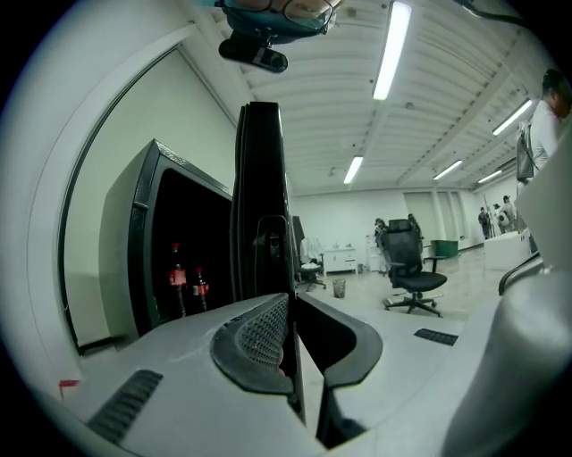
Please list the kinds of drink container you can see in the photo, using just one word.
Bottles
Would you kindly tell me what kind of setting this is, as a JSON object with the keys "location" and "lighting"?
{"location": "indoors", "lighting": "ceiling lights"}
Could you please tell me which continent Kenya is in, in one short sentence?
Kenya is in Africa.
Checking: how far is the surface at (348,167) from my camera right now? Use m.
3.38
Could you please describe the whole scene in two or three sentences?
A gripper is at a dark, open fridge-like cabinet holding two bottles with red labels. Behind it is a bright white room with a black office chair, a green bin and some people in the background. Long ceiling lights run overhead, and part of a face with glasses shows at the top.
